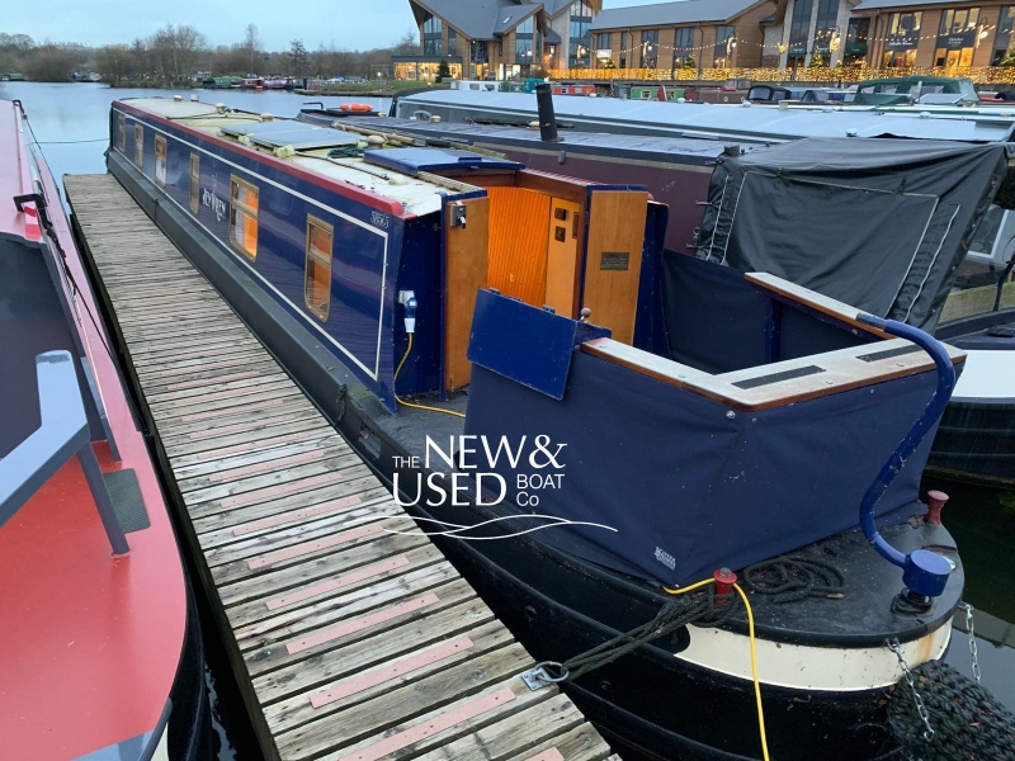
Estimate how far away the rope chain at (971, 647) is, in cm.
312.3
